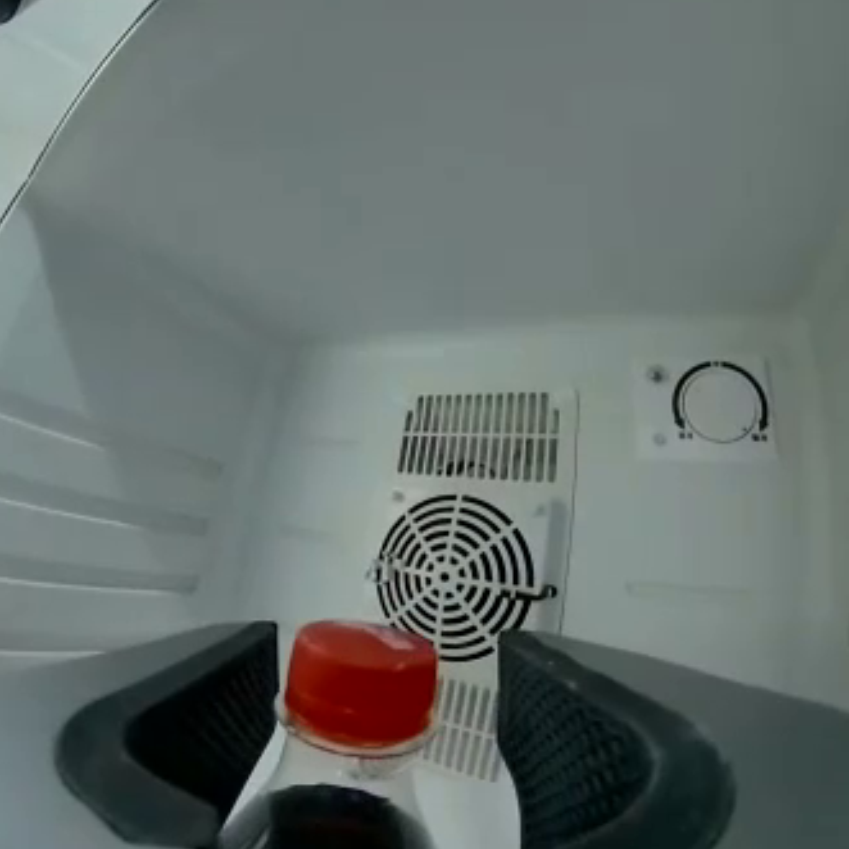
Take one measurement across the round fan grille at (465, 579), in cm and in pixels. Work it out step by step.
Actual size ≈ 8.1 cm
Edge pixels: (390, 528), (523, 619)
Size in pixels = √((523 − 390)² + (619 − 528)²) = 161 px
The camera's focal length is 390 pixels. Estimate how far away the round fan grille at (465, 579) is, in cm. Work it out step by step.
Distance = focal length × actual size / size in pixels = 390 × 8.1 / 161 = 19.6 cm
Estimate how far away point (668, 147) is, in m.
0.092
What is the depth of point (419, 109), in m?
0.103
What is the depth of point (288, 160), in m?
0.129
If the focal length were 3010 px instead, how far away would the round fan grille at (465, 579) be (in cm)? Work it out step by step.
Distance = focal length × actual size / size in pixels = 3010 × 8.1 / 161 = 151.4 cm
